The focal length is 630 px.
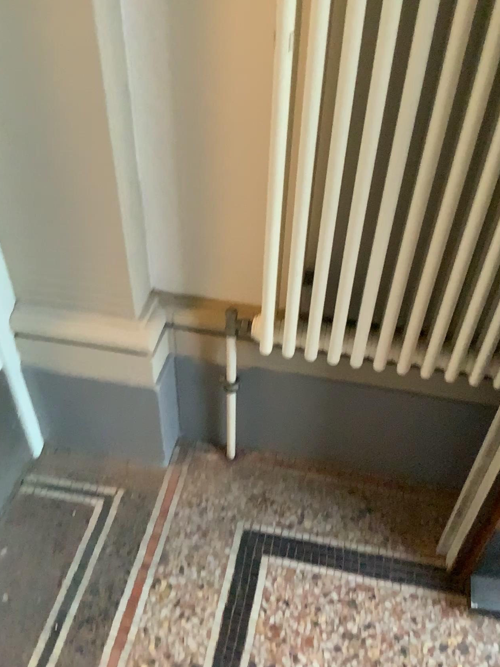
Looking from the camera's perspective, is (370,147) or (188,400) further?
(188,400)

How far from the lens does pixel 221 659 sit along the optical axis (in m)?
1.24

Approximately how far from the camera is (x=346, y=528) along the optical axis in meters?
1.46

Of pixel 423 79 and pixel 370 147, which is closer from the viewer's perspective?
pixel 423 79

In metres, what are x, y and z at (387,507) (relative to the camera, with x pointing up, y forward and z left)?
(-0.42, 1.50, -0.33)

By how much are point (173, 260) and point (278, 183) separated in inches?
14.6

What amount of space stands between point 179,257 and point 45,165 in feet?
1.07

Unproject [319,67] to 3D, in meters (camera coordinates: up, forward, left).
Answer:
(0.40, 0.94, -0.10)

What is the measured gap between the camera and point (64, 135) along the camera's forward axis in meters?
1.07

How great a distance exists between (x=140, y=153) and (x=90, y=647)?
96cm

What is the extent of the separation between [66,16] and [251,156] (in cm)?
37

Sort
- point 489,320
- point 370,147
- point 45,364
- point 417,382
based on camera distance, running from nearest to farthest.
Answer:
1. point 370,147
2. point 489,320
3. point 417,382
4. point 45,364

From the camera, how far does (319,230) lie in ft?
3.46

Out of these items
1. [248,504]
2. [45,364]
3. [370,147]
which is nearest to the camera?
[370,147]

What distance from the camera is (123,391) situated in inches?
55.4

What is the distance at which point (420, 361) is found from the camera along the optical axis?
4.00ft

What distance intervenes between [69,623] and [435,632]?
0.75m

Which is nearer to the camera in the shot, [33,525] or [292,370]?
[292,370]

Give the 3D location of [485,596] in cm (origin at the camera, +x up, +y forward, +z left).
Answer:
(-55, 131, -49)

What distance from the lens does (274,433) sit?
5.09ft

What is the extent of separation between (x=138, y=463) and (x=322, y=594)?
54 centimetres

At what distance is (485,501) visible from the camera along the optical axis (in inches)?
45.5

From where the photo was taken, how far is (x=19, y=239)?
1.24 meters
